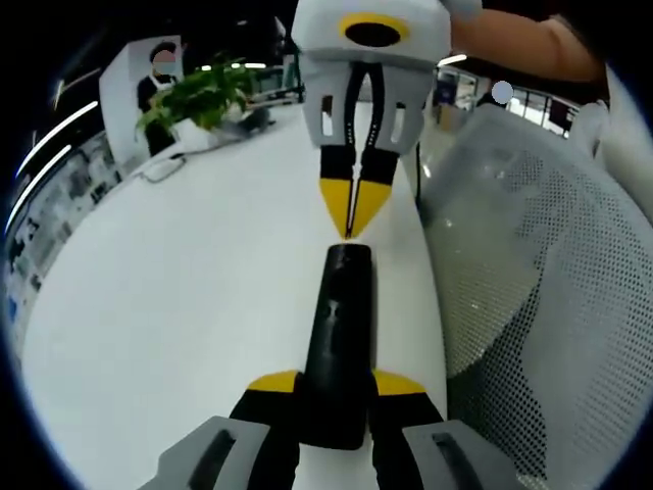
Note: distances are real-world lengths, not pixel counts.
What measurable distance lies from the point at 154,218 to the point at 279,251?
0.279 m

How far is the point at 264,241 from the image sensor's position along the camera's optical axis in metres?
0.214

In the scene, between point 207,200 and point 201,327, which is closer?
point 201,327

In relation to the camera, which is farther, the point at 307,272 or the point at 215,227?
the point at 215,227

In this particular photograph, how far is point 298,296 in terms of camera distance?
16.9 centimetres

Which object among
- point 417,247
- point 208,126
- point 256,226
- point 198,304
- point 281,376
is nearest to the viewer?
point 281,376

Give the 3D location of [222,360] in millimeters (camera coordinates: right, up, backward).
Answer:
(-83, -71, -130)

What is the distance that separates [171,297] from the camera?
166mm

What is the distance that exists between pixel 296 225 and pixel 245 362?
151 mm

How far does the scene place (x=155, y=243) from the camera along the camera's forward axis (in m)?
0.225

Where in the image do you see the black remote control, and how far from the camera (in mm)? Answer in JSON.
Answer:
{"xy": [340, 338], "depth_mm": 128}

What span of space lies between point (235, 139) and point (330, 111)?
569mm

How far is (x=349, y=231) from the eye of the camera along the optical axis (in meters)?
0.163

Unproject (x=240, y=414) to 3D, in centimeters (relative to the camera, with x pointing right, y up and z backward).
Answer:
(-3.8, -5.9, -6.3)

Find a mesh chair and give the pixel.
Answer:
(541,266)

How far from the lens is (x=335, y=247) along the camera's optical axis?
180 millimetres

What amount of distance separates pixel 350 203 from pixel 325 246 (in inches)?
2.76

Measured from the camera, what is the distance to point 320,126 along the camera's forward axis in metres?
0.113

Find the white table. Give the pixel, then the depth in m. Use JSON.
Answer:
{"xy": [184, 306], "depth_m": 0.160}

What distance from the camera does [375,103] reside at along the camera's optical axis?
110 mm
